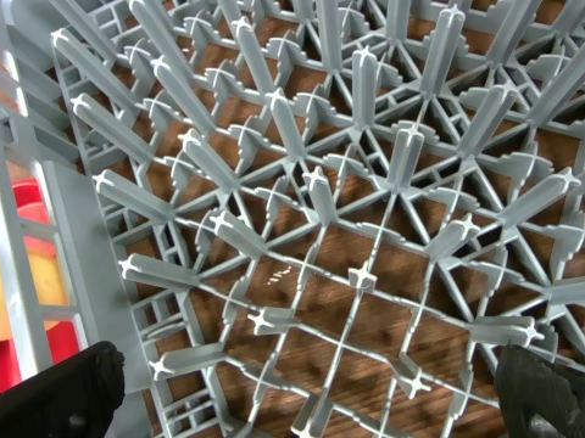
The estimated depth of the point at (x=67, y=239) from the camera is 0.251 meters.
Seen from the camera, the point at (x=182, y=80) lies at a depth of 0.244 meters.
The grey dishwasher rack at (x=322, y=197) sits 0.218 meters from the camera.
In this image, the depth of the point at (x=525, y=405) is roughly 0.081 meters.
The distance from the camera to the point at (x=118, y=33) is 0.350 meters.
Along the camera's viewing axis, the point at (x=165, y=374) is 0.189 meters out.
